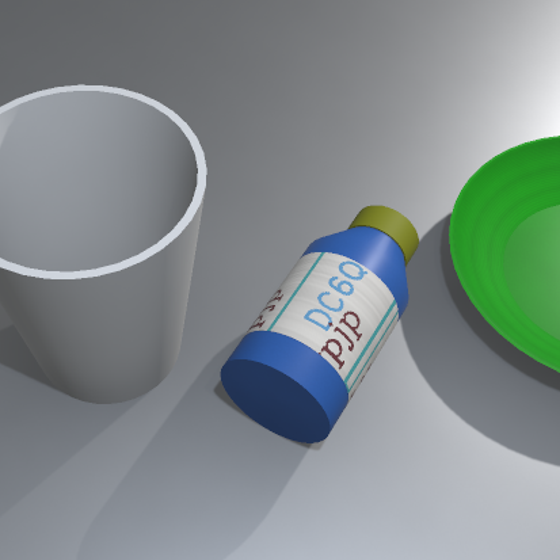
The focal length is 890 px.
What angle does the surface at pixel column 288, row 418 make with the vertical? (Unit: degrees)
0

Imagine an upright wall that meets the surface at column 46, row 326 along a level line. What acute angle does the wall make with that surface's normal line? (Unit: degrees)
83

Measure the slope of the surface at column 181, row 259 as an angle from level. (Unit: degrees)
82

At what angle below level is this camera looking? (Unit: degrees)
53

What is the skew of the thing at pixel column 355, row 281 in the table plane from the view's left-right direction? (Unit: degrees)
61

